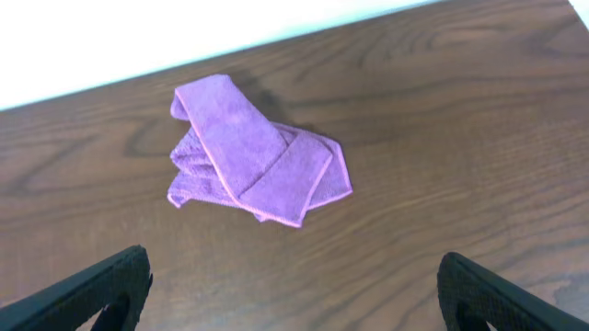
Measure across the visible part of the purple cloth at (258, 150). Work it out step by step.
Real size ≈ 16.8 cm
Opposite edges: (182, 138), (344, 165)
Size in pixels = √((344 - 182)² + (165 - 138)²) = 164 px
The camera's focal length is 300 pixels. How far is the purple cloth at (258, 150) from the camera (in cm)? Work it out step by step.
Depth = focal length · real size / size in pixels = 300 · 16.8 / 164 = 30.7 cm
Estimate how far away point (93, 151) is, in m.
0.339
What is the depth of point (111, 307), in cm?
8.1
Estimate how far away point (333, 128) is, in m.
0.326
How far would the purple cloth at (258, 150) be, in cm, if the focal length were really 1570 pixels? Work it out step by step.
Depth = focal length · real size / size in pixels = 1570 · 16.8 / 164 = 160.8 cm
